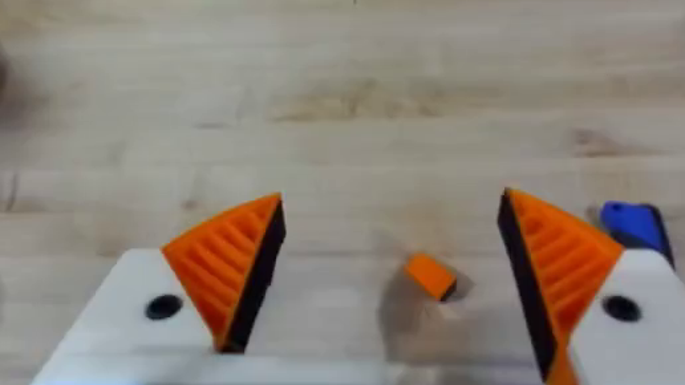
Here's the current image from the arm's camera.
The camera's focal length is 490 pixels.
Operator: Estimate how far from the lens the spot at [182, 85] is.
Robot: about 532 mm
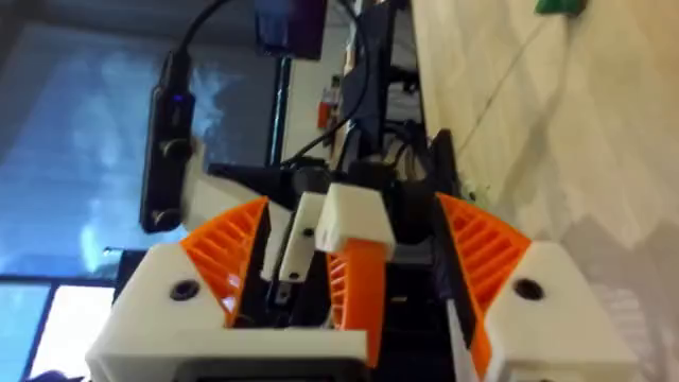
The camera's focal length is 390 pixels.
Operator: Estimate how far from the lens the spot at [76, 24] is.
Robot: about 2894 mm
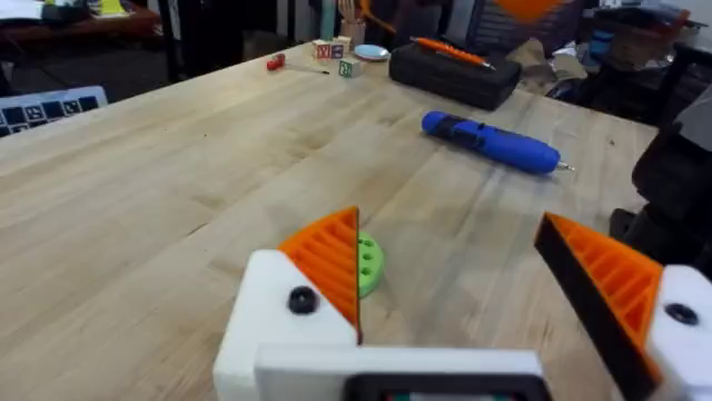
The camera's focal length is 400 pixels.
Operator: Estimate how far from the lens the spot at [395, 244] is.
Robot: about 429 mm
